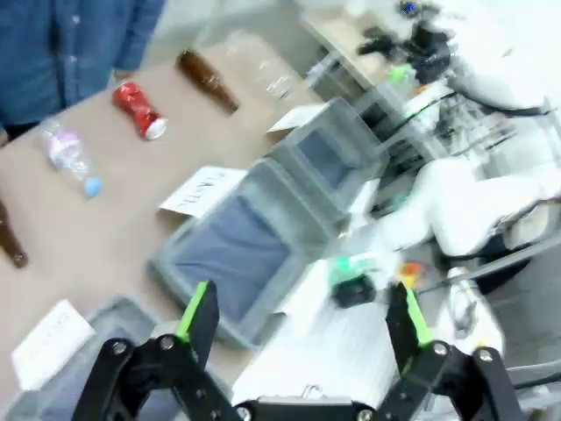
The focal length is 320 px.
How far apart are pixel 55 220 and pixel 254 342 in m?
0.386

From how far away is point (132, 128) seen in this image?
0.567 m

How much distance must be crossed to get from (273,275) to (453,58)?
0.551m

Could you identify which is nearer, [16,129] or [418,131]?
[16,129]

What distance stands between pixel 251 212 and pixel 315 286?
0.196 m

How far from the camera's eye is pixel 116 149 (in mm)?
533

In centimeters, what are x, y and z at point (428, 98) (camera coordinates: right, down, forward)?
(95.8, -75.4, 181.4)

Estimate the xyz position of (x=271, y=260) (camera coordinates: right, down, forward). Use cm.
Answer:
(-1.8, 8.9, 62.9)

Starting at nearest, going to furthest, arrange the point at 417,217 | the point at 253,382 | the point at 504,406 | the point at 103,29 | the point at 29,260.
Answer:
the point at 504,406 → the point at 29,260 → the point at 103,29 → the point at 253,382 → the point at 417,217

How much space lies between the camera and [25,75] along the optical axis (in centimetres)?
39.8

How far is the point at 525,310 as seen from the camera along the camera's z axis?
8.357ft

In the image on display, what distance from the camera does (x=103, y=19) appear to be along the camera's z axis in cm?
44.1

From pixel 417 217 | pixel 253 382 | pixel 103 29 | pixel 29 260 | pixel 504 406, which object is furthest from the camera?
pixel 417 217

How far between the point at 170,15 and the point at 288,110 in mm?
754

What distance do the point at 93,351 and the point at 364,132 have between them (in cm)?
80.2

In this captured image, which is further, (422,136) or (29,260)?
(422,136)

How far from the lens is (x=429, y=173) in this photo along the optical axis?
780 millimetres

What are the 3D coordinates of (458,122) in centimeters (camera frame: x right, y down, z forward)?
(136.7, -71.3, 211.3)

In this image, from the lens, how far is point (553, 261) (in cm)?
251.3

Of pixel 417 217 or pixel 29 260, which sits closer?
pixel 29 260

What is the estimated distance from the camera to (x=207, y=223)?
0.581m

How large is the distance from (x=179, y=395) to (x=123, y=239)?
1.539 ft

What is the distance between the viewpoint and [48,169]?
1.460ft
